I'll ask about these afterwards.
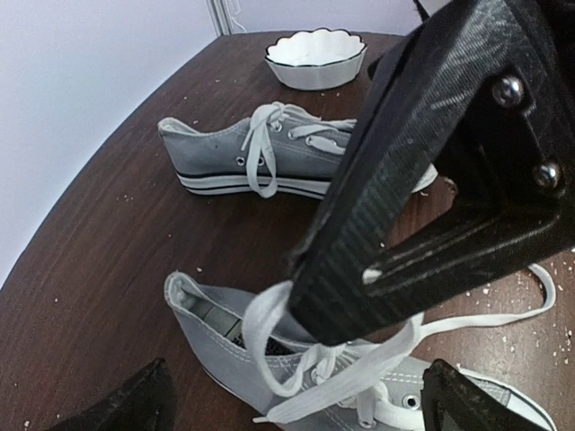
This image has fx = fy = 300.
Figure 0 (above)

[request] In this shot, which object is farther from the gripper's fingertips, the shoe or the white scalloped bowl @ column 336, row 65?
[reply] The white scalloped bowl
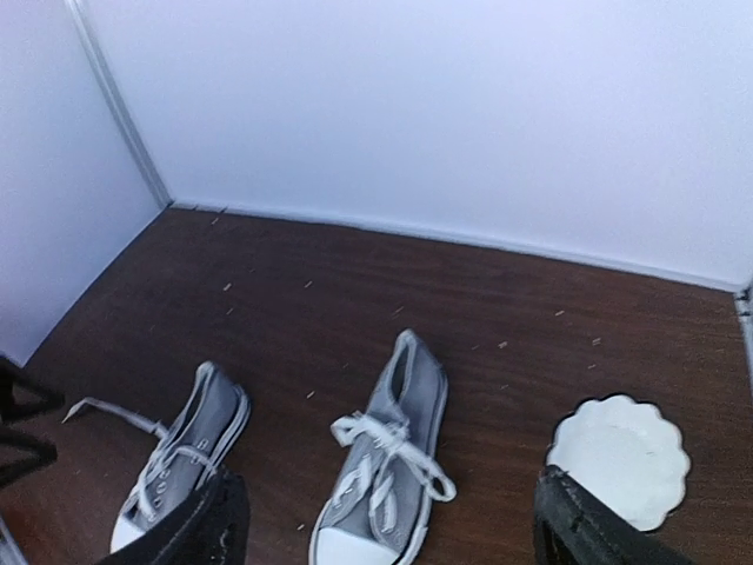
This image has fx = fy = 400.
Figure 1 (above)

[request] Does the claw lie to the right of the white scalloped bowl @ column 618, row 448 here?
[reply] No
